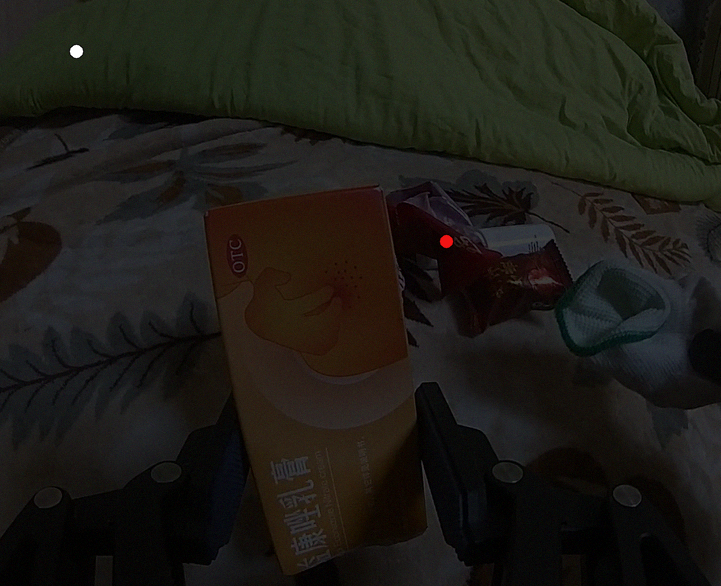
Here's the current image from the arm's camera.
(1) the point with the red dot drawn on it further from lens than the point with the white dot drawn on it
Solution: No
